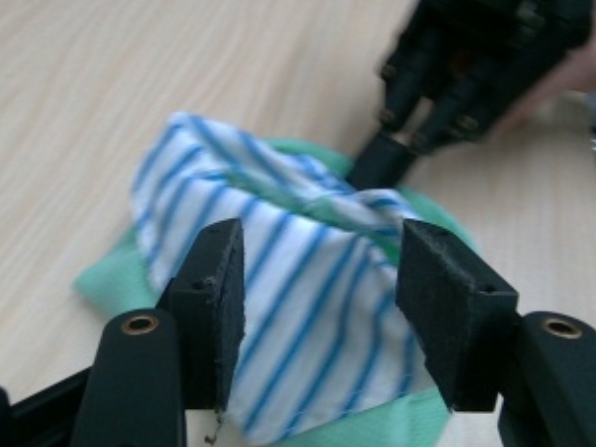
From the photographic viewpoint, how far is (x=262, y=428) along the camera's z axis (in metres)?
0.16

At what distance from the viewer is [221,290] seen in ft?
0.25

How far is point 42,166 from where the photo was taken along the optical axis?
240 mm

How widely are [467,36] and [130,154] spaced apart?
0.19 meters

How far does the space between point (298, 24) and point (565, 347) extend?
33.2 cm

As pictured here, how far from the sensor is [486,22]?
0.18 metres

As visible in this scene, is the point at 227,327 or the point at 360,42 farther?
the point at 360,42

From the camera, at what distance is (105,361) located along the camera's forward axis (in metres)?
0.06

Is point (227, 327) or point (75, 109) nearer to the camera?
point (227, 327)

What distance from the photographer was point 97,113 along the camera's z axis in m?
0.27

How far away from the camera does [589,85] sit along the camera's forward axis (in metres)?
0.21

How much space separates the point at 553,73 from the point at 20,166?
0.27 metres

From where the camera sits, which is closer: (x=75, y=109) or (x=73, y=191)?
(x=73, y=191)

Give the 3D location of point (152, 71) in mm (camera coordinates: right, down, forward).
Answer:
(-102, -106, 295)

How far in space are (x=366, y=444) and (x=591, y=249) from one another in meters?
0.17

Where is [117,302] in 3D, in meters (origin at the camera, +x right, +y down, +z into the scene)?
(-0.082, 0.036, 0.191)

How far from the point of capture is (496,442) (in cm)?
18.2
